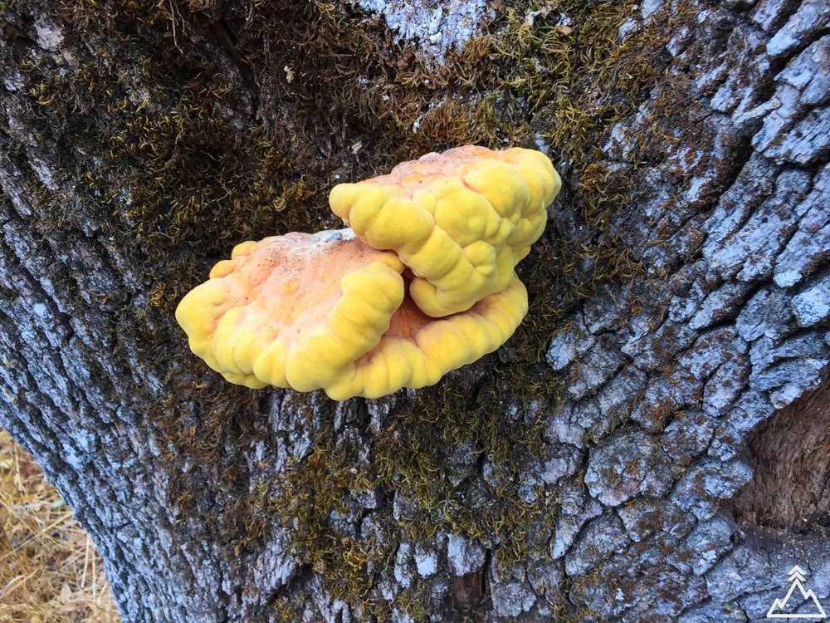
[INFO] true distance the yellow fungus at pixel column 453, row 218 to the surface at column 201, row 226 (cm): 25
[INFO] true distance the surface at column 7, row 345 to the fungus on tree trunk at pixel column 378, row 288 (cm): 34
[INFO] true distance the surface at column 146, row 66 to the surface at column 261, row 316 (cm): 20
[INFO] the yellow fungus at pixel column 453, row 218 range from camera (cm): 32
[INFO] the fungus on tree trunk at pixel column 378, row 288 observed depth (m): 0.32
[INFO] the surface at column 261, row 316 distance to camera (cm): 36
